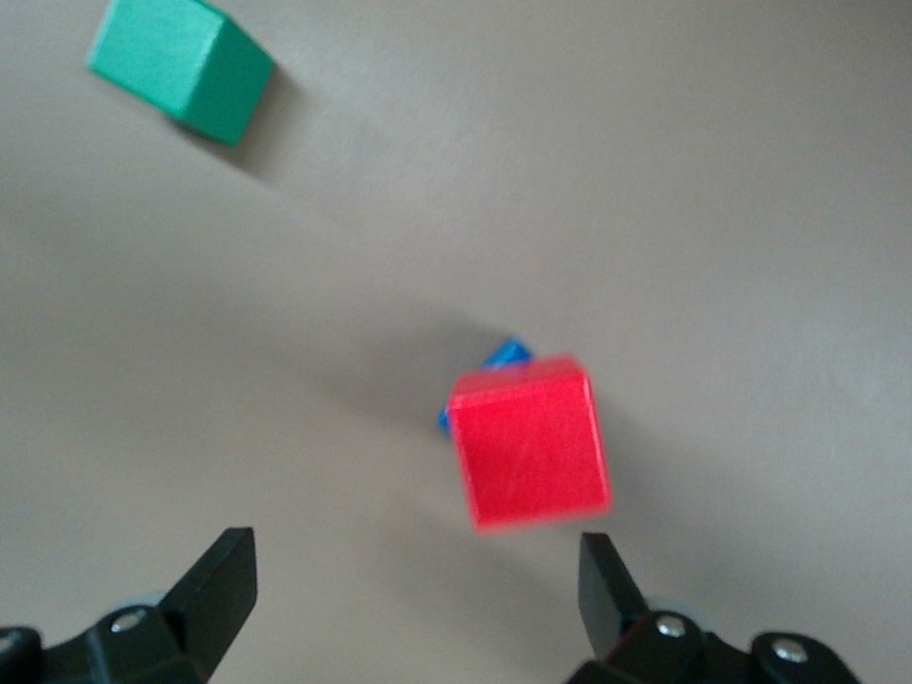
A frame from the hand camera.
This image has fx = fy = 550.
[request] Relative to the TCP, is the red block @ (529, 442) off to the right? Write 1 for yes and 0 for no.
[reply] 1
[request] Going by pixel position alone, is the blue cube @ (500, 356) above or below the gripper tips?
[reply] above
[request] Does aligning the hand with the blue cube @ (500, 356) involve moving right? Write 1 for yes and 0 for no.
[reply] 1
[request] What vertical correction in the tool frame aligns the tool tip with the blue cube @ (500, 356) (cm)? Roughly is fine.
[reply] up: 4 centimetres
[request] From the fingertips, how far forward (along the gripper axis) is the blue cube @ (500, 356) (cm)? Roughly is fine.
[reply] 9 centimetres
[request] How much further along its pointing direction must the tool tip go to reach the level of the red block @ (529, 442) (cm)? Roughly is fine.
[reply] 2 centimetres
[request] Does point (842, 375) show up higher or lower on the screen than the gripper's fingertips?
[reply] higher
